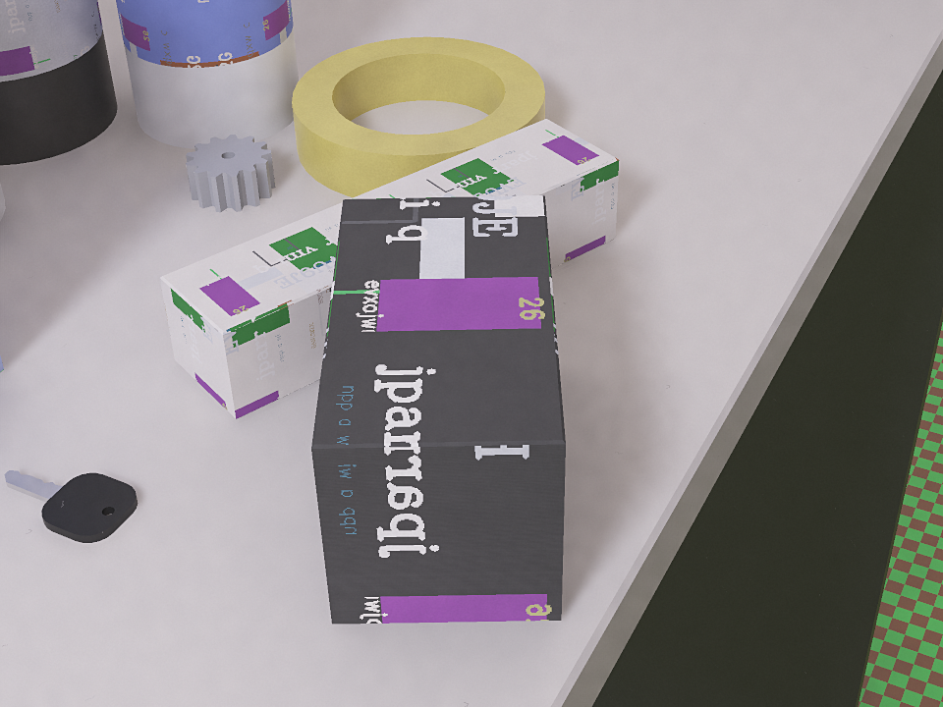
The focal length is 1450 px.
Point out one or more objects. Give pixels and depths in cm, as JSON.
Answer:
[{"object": "box", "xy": [441, 414], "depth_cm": 38.9}, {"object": "key", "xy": [80, 504], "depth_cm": 46.1}]

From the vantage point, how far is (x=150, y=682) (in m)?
0.408

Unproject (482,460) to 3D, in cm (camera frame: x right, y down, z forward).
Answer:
(0.3, 2.8, 38.3)

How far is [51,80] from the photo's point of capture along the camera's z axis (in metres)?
0.626

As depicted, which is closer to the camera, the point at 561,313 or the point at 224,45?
the point at 561,313

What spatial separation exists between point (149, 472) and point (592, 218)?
0.656ft

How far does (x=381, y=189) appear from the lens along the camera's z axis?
544 mm

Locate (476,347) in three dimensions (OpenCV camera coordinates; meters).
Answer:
(0.002, -0.002, 0.413)

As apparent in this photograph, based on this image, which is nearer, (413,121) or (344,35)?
(413,121)

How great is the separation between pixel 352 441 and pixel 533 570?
2.67 inches

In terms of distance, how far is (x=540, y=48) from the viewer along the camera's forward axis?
72.1 centimetres

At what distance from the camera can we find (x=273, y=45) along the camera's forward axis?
0.635 m

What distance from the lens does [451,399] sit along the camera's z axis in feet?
1.295

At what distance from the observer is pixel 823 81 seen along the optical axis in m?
0.687

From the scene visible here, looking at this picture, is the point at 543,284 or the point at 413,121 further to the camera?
the point at 413,121

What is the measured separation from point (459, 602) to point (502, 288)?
0.094 metres

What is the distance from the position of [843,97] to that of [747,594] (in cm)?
66.8

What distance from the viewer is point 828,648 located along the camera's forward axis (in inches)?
48.92
